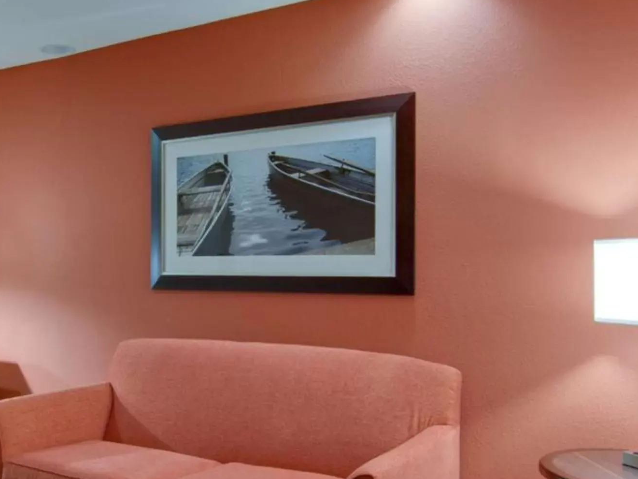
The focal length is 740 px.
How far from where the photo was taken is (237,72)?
3370 mm

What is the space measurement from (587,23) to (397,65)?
67cm

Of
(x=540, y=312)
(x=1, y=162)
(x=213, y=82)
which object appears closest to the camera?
(x=540, y=312)

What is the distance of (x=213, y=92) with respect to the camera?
3424 mm

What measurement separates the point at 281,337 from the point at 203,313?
428mm

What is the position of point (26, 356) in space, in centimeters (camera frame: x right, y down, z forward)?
(-165, 66, 396)

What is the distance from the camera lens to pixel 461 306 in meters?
2.88

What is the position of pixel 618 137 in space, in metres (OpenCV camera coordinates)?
(0.97, -0.33, 2.67)

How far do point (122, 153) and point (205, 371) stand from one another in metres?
1.27

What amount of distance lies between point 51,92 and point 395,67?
1.97 metres

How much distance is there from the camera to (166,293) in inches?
138

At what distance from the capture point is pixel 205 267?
133 inches

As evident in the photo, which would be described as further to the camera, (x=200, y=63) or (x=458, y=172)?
(x=200, y=63)

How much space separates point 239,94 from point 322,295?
99 centimetres

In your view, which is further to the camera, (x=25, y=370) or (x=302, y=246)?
(x=25, y=370)

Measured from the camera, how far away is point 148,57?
11.8ft

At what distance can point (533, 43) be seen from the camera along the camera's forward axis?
110 inches

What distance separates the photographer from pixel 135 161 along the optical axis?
3617 millimetres

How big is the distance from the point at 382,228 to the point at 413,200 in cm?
16

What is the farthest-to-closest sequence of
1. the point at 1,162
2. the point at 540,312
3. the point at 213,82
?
the point at 1,162
the point at 213,82
the point at 540,312

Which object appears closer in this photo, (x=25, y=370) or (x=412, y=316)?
(x=412, y=316)

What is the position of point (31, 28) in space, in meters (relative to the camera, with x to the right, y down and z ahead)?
(-1.37, -1.00, 3.40)

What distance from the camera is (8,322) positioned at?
13.2 ft
